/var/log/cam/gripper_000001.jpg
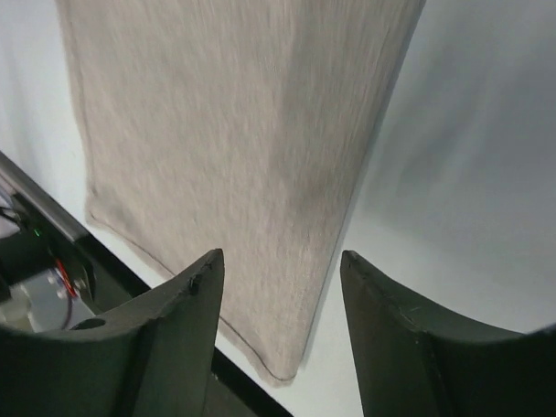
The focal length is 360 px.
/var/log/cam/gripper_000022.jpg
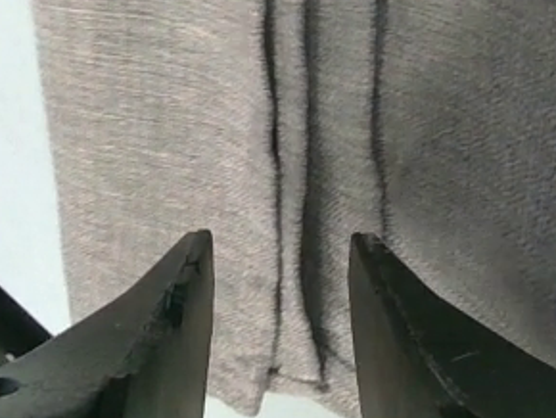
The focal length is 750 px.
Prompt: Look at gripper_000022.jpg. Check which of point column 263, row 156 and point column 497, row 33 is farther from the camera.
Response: Point column 263, row 156 is further.

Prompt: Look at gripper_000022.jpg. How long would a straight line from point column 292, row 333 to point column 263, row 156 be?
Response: Close to 4.7 cm.

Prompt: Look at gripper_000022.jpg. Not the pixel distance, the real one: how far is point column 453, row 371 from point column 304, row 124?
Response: Straight line: 7.8 cm.

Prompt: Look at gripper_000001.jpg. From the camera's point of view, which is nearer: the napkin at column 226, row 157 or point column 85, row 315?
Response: The napkin at column 226, row 157 is in front.

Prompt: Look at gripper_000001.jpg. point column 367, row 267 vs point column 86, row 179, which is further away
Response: It's point column 86, row 179.

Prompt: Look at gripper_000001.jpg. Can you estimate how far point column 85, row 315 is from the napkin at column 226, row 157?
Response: Best guess: 44.9 cm.

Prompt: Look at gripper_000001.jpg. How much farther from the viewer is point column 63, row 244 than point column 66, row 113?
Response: Just about 12.5 cm.

